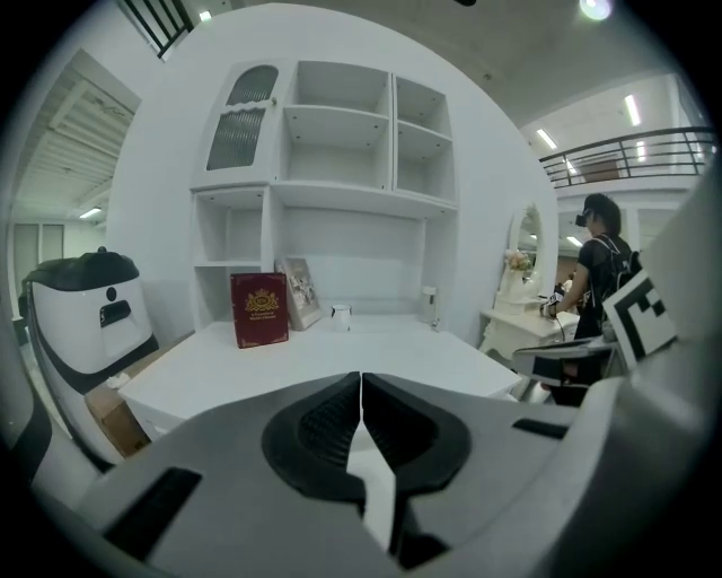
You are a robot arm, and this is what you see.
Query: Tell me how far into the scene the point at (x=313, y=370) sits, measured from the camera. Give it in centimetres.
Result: 40.8 cm
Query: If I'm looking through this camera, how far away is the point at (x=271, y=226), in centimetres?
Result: 54.2 cm
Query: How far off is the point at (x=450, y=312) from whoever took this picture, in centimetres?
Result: 69.6 cm
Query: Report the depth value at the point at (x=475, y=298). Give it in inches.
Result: 40.4 in
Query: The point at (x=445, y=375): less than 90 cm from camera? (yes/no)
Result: yes
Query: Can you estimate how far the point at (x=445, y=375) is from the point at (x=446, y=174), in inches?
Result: 31.4 in
